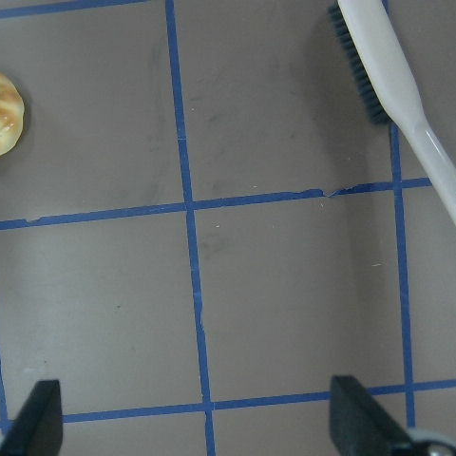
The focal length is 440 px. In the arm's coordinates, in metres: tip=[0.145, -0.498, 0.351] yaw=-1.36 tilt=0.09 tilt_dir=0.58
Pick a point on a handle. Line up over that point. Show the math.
Handle: at (434, 159)
Spot straight below the gripper: (182, 275)
Error right in the image: about 0.253 m
Error up in the image: about 0.123 m
Image right, in the arm's axes = (cos(yaw), sin(yaw)) = (cos(-1.36), sin(-1.36)) = (0.209, -0.978)
Image up, in the arm's axes = (-sin(yaw), cos(yaw)) = (0.978, 0.209)
Move = error right * image right + error up * image up = 0.253 * (0.209, -0.978) + 0.123 * (0.978, 0.209) = (0.173, -0.222) m
New position = tip + move = (0.145, -0.498) + (0.173, -0.222) = (0.318, -0.720) m
Length of the move = sqrt(0.173^2 + (-0.222)^2) = 0.281 m
Lined up already (within 0.02 m)? 0.281 >= 0.02, so no
